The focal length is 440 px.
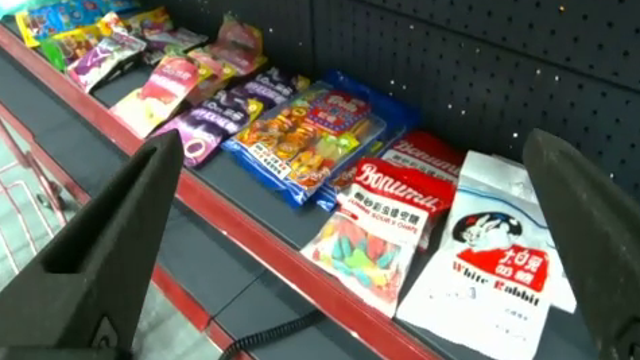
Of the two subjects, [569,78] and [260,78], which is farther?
[260,78]

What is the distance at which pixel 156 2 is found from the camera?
0.993m

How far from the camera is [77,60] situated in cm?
83.6

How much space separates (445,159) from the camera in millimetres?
606

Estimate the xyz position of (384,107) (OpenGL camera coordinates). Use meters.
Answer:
(0.098, 0.109, -0.664)

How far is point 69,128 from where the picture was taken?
4.256 feet

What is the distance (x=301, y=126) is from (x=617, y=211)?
0.552m

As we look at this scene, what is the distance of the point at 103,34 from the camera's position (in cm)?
89.9

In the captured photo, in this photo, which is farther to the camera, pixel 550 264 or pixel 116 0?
pixel 116 0

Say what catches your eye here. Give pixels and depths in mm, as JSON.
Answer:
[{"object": "white pouch", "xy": [493, 268], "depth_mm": 462}, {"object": "candy bags", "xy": [318, 140], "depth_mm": 613}]

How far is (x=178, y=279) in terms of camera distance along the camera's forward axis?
0.966 metres

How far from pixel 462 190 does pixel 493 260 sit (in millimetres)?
88

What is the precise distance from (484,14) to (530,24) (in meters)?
0.053

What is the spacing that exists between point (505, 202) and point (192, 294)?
0.686 m

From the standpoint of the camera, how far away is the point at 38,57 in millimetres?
850

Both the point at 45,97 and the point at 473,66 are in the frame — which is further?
the point at 45,97

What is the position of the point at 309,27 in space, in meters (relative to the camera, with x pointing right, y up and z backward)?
(-0.017, 0.251, -0.721)

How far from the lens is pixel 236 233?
1.910 ft
